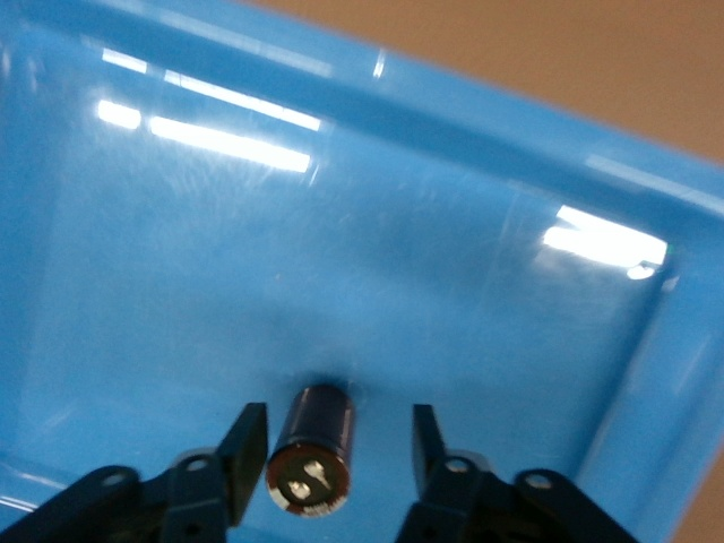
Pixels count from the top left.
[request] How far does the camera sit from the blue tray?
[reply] 180 millimetres.
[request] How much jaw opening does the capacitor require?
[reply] That'd be about 27 millimetres.
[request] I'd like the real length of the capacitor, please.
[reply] It measures roughly 51 millimetres.
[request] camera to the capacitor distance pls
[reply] 150 millimetres.
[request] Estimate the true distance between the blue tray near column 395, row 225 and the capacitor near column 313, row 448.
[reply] approx 90 millimetres
